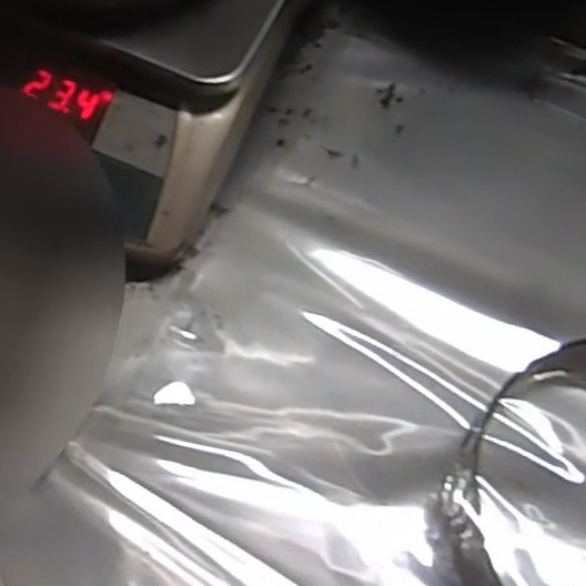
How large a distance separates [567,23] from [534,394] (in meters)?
0.30

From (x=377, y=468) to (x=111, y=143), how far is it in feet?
0.87

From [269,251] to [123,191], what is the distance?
0.391 ft

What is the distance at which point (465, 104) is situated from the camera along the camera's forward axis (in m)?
0.64

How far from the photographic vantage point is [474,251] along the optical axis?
619 millimetres

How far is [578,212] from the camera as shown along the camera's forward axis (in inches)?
24.26

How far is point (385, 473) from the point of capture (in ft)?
1.71

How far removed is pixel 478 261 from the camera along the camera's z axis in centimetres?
61.7

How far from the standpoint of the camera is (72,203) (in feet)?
1.93

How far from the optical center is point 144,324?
0.54 metres

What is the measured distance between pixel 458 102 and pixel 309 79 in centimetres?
11.8

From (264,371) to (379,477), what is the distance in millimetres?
93

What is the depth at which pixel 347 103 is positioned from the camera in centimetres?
62.2

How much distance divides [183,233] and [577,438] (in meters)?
0.28

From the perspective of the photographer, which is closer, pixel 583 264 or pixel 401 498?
pixel 401 498

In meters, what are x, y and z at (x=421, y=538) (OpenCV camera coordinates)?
(0.069, 0.134, 0.503)

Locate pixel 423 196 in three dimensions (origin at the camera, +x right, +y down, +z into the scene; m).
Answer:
(0.096, -0.075, 0.625)

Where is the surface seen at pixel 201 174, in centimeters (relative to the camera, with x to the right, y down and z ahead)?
(-6.1, -8.0, 53.5)

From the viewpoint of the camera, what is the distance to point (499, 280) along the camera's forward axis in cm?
61.2

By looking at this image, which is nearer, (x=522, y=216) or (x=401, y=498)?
(x=401, y=498)
